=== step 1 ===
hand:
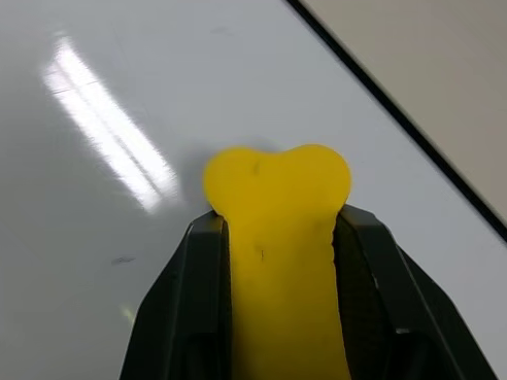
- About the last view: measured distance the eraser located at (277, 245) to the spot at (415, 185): 5.8 centimeters
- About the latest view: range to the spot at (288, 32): 12.8 centimeters
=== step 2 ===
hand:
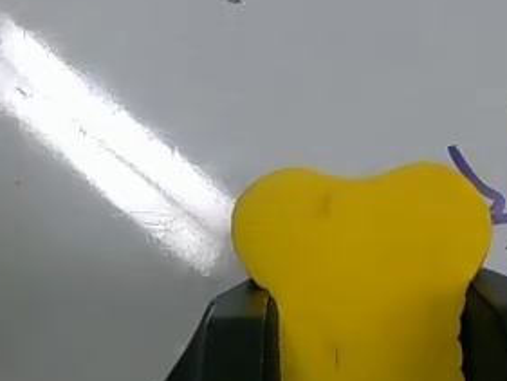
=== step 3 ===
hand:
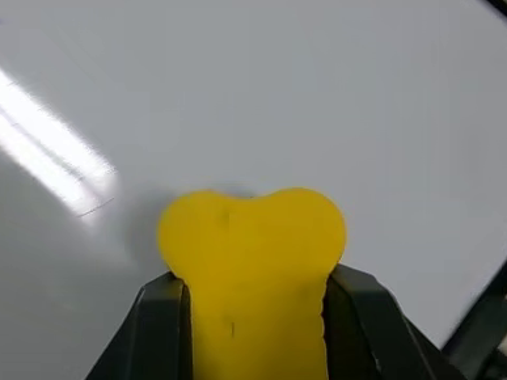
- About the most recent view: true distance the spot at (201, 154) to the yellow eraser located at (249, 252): 3.5 centimeters
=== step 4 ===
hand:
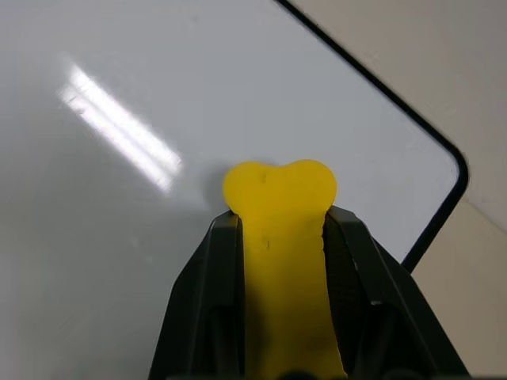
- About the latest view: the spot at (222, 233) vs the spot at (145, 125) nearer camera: the spot at (222, 233)
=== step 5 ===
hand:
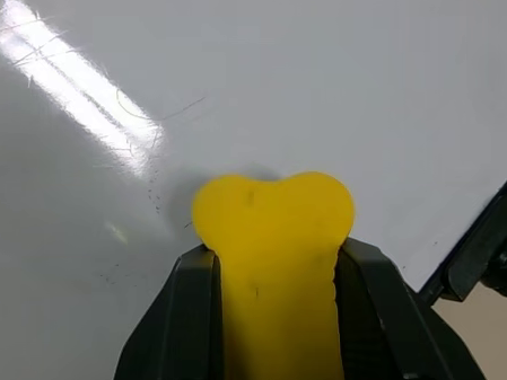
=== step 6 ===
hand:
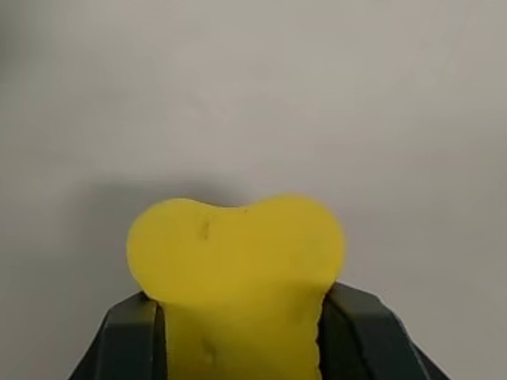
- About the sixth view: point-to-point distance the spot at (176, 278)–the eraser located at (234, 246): 1.0 centimeters
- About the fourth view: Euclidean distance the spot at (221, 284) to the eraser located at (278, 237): 3.2 centimeters
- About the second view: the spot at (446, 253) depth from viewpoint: 9.7 centimeters
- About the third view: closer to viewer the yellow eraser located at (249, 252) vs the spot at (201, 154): the yellow eraser located at (249, 252)
